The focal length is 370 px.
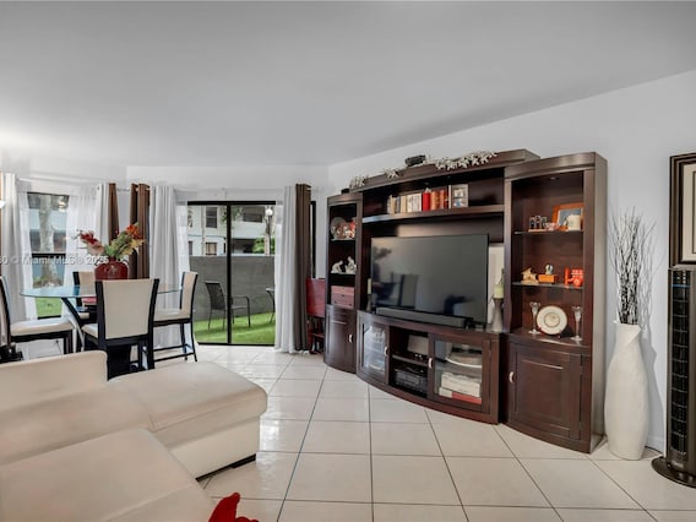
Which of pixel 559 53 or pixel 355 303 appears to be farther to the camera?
pixel 355 303

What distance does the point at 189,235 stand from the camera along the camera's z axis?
5.32 metres

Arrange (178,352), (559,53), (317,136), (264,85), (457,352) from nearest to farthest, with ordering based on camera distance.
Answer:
(559,53) → (264,85) → (457,352) → (317,136) → (178,352)

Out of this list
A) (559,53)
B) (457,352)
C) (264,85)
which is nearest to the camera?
(559,53)

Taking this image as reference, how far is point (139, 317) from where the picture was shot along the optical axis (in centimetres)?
342

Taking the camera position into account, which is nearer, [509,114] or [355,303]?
[509,114]

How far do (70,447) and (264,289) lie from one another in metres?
3.93

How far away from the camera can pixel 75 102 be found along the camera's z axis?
302cm

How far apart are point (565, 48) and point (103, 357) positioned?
10.8 feet

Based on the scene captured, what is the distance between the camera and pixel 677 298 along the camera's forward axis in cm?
229

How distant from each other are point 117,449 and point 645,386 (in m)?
3.02

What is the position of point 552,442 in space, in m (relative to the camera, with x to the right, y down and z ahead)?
(1.43, 1.27, 2.64)

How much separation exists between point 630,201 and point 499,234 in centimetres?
95

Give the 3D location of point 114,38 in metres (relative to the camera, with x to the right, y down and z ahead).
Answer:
(-1.33, -1.26, 2.11)

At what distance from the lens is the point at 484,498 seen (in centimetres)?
205

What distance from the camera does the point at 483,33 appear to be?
6.73 ft

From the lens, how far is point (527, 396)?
2771 mm

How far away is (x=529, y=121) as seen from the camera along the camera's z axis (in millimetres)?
3207

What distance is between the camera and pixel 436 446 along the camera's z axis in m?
2.60

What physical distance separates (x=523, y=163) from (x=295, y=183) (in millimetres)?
3130

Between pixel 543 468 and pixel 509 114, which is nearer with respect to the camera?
pixel 543 468

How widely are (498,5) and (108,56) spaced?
2.27m

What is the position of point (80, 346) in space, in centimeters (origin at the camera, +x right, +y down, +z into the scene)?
(-296, 94, 411)
